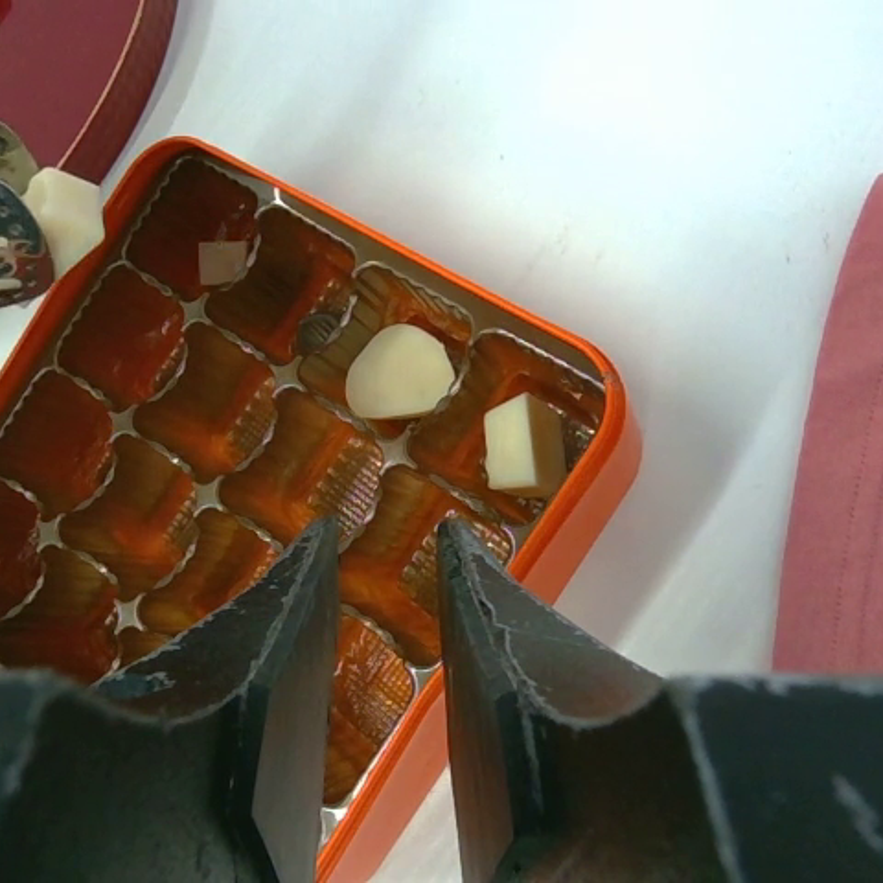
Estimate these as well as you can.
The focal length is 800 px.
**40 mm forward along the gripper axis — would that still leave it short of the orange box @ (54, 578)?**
yes

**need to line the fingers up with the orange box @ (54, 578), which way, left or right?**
left

